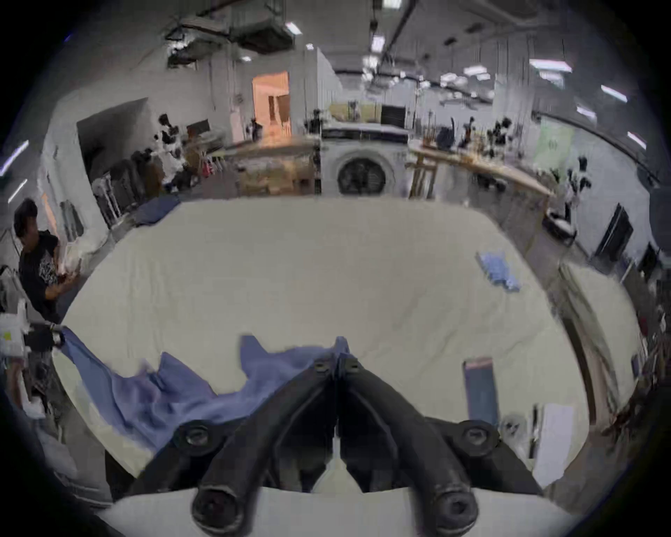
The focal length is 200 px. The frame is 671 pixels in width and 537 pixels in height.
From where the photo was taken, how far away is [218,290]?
499 millimetres

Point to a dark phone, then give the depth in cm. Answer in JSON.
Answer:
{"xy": [480, 389], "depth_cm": 29.7}

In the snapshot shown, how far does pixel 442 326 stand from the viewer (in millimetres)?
424

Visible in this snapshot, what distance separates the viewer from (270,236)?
693 mm

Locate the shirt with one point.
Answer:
(164, 392)

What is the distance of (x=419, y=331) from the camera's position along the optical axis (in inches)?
16.53

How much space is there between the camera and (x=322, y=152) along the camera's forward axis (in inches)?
46.79

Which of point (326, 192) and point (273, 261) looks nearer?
point (273, 261)

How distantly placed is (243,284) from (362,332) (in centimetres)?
35.1

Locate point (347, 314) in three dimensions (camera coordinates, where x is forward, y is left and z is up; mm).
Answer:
(458, -28, -108)

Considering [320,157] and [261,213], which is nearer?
[261,213]

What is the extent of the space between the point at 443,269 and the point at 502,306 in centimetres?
22.5

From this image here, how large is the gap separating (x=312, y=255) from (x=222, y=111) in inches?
244.36

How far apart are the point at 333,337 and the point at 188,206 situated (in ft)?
3.748

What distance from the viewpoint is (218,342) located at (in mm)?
388

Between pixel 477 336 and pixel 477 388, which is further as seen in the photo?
pixel 477 336

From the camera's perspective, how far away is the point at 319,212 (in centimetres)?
83.2

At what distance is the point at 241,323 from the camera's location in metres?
0.431

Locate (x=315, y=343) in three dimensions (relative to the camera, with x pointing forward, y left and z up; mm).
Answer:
(406, 42, -159)
